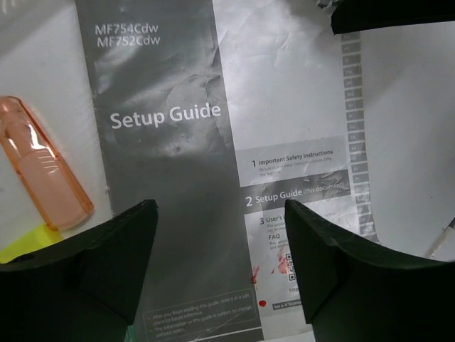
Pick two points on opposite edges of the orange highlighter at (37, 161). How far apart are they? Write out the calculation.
Actual span ≈ 2.4 cm
Endpoints: (18, 174), (55, 150)
Apparent span = √((55 - 18)² + (174 - 150)²) = 44 px
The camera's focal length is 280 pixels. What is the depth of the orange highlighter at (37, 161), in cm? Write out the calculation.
Depth = focal length · actual span / apparent span = 280 · 2.4 / 44 = 15.3 cm
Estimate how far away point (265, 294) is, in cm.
19.4
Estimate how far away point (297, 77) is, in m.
0.195
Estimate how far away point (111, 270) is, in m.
0.096
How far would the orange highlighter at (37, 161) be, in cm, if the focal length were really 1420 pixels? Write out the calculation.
Depth = focal length · actual span / apparent span = 1420 · 2.4 / 44 = 77.5 cm
